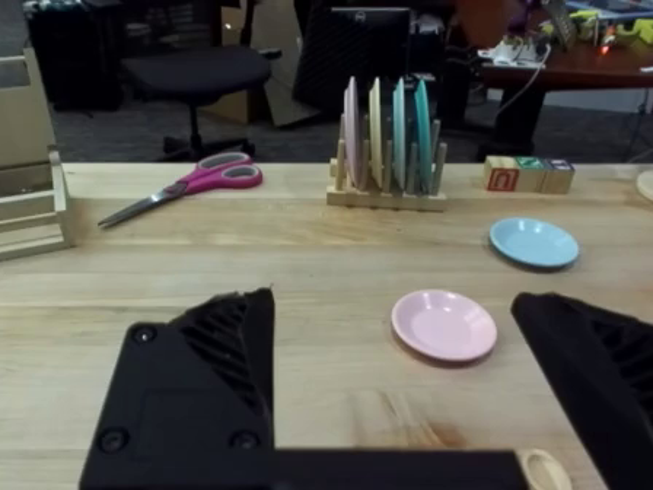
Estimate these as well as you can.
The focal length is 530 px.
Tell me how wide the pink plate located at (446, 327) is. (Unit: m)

About 0.079 metres.

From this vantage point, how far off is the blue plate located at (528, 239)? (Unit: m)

About 0.519 metres.

